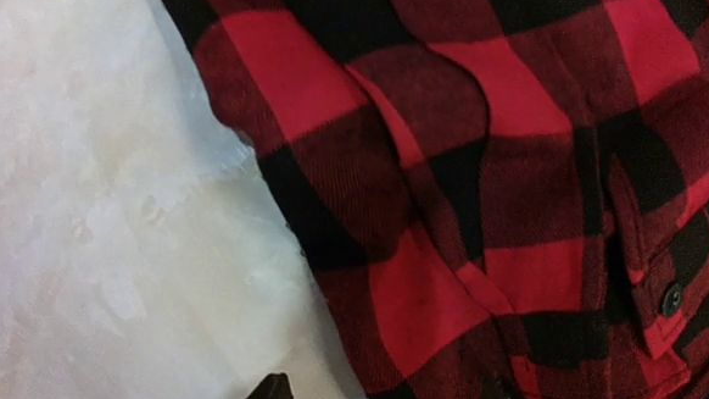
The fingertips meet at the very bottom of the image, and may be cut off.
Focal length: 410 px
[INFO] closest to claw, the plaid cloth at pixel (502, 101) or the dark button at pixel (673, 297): the plaid cloth
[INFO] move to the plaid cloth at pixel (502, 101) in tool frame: right 1.4 inches / up 2.3 inches / forward 2.2 inches
